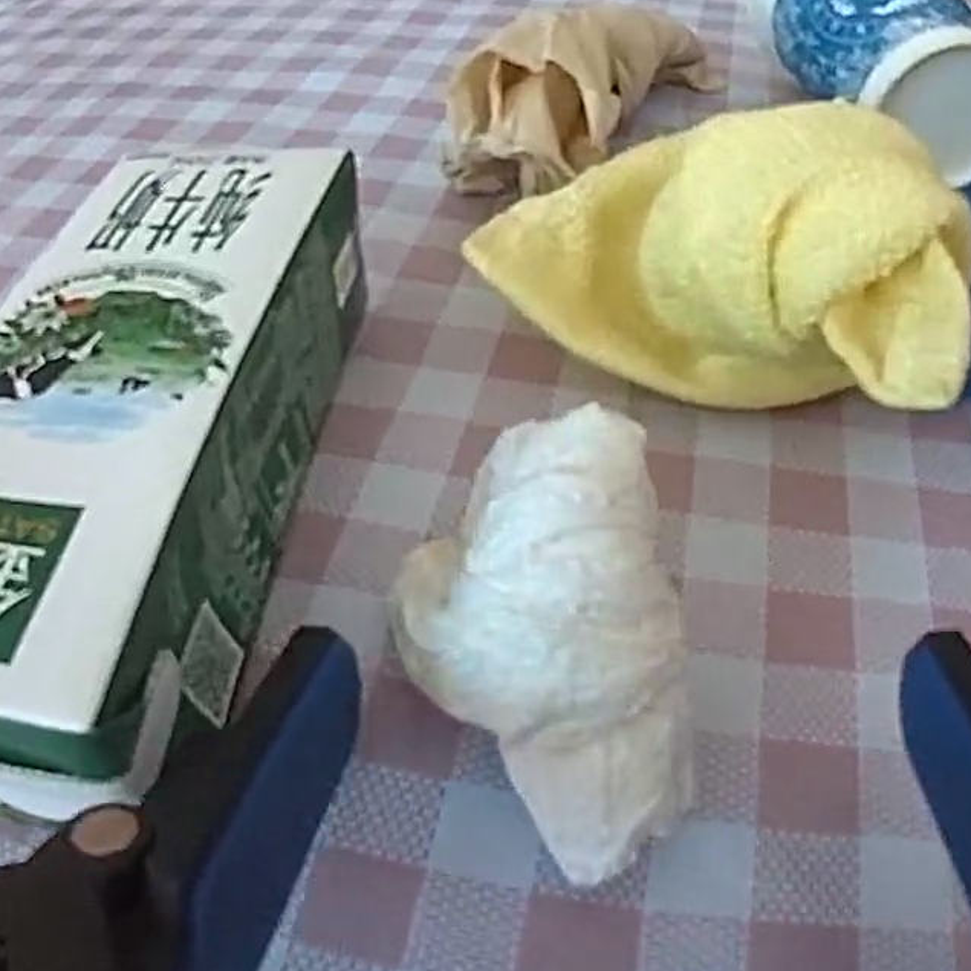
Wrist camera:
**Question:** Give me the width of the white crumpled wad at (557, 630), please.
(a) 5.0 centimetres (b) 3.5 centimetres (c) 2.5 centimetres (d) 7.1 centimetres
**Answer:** b

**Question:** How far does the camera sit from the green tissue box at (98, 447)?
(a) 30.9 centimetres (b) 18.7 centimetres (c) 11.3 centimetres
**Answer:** c

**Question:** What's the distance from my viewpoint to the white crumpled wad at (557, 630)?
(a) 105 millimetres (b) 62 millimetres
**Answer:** a

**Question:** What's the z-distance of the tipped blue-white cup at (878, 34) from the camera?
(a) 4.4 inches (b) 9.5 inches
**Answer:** b

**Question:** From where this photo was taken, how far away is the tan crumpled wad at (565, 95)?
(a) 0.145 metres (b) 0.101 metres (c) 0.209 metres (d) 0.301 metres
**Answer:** c

